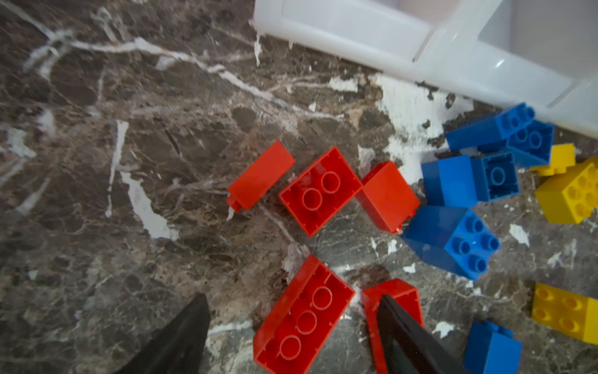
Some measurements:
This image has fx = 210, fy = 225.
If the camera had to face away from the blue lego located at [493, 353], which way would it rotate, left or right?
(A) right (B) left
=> B
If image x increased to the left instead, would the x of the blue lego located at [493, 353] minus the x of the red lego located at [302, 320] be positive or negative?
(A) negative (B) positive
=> A
